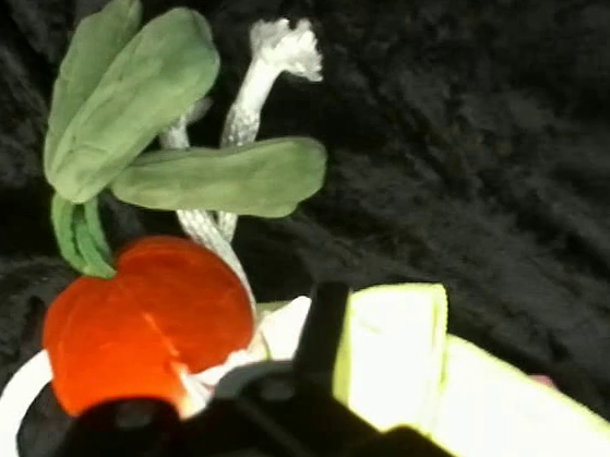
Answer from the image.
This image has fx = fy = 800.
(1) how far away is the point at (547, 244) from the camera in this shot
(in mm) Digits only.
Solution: 325
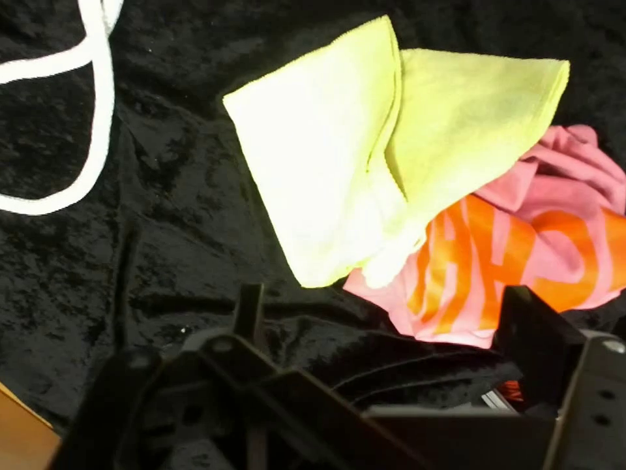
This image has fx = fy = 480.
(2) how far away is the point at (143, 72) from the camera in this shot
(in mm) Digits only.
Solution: 365
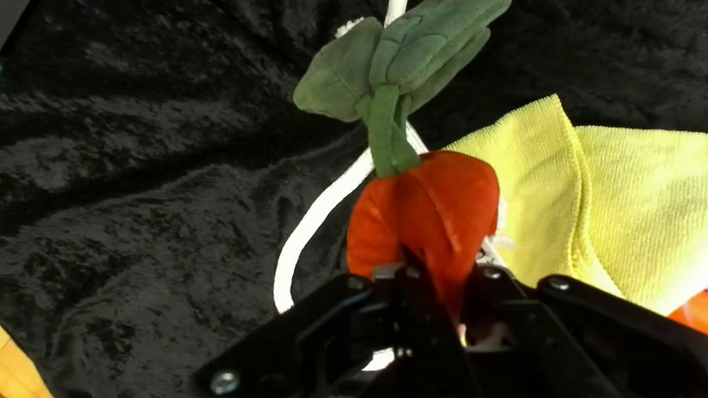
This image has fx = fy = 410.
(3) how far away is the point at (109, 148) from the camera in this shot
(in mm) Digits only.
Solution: 339
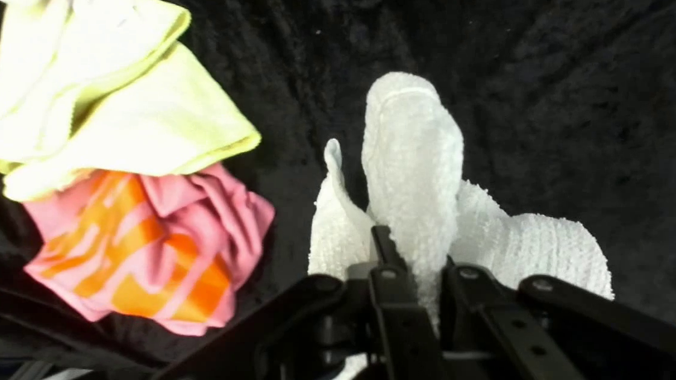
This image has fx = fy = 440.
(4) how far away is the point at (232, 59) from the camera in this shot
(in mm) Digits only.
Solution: 332
